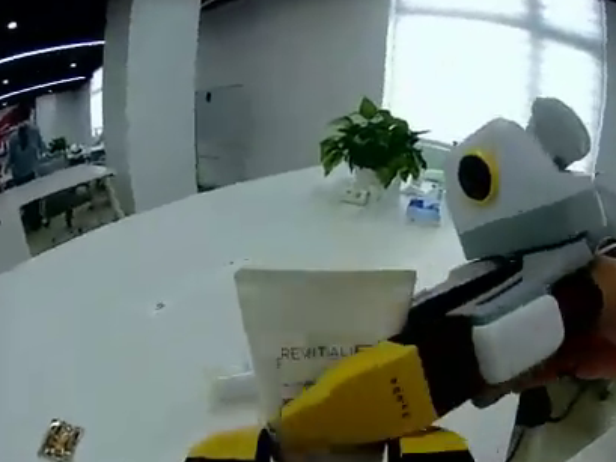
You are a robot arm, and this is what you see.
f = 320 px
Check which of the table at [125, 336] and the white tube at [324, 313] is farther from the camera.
The table
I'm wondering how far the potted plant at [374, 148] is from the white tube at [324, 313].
100.0 cm
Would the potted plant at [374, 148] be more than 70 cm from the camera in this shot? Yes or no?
Yes
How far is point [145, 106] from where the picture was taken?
228.1 cm
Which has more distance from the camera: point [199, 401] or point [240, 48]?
Point [240, 48]
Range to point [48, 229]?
258.1 cm
